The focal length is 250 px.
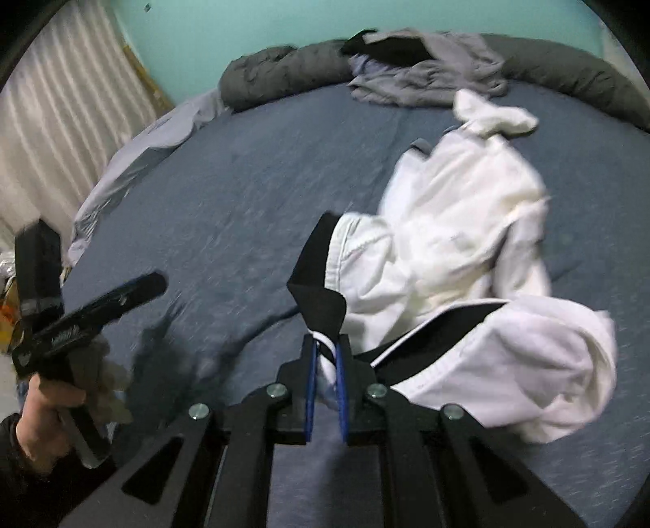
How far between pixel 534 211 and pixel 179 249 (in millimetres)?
467

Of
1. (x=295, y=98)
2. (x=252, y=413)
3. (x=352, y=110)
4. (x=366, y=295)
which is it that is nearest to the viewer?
(x=252, y=413)

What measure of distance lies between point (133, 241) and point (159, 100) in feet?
5.830

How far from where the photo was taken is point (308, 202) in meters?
0.329

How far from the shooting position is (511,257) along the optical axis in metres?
0.141

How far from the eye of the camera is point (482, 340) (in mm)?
100

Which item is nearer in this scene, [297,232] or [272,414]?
[272,414]

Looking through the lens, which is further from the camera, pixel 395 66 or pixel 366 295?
pixel 395 66

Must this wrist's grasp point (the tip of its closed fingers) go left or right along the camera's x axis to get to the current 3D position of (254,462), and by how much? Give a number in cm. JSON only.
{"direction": "left", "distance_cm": 1.8}

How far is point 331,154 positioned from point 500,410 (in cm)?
41.6

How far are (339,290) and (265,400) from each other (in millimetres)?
89

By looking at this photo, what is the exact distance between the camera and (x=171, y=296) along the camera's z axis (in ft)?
1.019

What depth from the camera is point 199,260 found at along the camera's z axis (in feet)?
1.104

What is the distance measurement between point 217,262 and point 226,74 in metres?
1.041

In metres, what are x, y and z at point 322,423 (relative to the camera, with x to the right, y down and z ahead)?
(-0.001, 0.112, 0.168)

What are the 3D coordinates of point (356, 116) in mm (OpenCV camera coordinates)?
(71, -358, 476)

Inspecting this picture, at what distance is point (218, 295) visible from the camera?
0.935 feet

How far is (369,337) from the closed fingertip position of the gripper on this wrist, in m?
0.031

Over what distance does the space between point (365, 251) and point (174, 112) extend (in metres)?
1.766

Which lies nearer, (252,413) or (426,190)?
(252,413)

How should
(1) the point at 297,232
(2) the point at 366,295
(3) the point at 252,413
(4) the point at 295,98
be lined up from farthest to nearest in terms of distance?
(4) the point at 295,98, (1) the point at 297,232, (2) the point at 366,295, (3) the point at 252,413

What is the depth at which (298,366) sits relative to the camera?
97 millimetres

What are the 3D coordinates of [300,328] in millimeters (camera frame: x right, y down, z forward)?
(-23, 48, 229)

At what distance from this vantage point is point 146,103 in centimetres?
118.7

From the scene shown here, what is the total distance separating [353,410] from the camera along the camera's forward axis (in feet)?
0.237

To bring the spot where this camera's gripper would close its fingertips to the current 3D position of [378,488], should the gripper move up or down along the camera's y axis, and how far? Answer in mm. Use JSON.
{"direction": "down", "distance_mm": 107}

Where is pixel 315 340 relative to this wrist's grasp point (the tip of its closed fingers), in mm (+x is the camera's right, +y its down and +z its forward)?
(-5, -6, -12)
